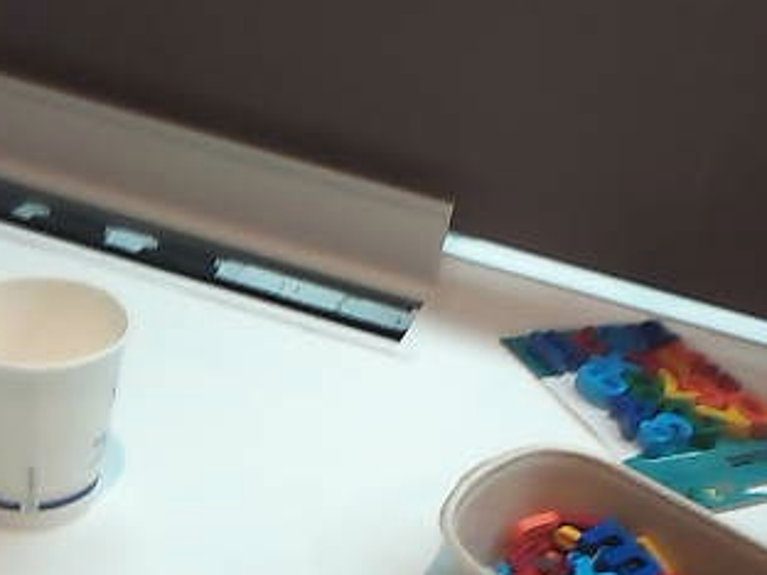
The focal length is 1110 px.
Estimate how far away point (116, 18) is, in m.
0.745
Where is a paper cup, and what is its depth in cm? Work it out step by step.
Position in the image: (33, 345)
Edges: (22, 278), (68, 512)
Size in pixels = √((68 − 22)² + (512 − 278)²) = 238 px
Actual size ≈ 9.9 cm
Distance from the camera = focal length × actual size ÷ size in pixels = 1110 × 9.9 ÷ 238 = 46.2 cm
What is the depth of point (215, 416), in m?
0.556
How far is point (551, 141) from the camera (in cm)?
71.1
